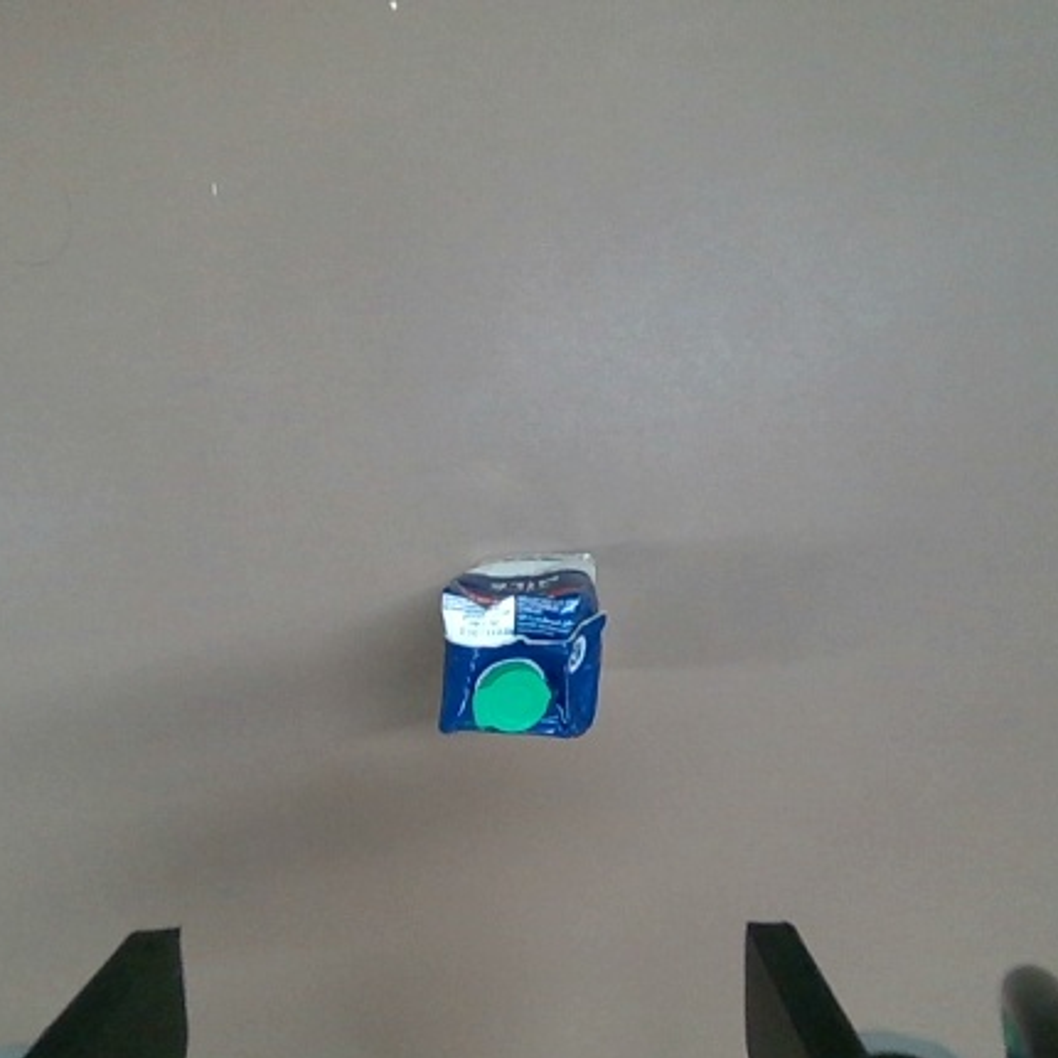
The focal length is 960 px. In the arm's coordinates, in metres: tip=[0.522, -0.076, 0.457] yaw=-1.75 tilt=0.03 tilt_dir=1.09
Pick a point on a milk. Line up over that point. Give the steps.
Milk: at (515, 658)
Where the gripper would land: (516, 666)
Gap right in the image ≈ 0.000 m
Gap up in the image ≈ 0.004 m
Image right, in the arm's axes = (cos(yaw), sin(yaw)) = (cos(-1.75), sin(-1.75)) = (-0.178, -0.984)
Image up, in the arm's axes = (-sin(yaw), cos(yaw)) = (0.984, -0.178)
Move = gap right * image right + gap up * image up = 0.000 * (-0.178, -0.984) + 0.004 * (0.984, -0.178) = (0.004, -0.001) m
Goal = tip + move = (0.522, -0.076) + (0.004, -0.001) = (0.526, -0.077) m
Length of the move = sqrt(0.004^2 + (-0.001)^2) = 0.004 m
Lined up before moving (within 0.02 m)? 0.004 < 0.02, so yes
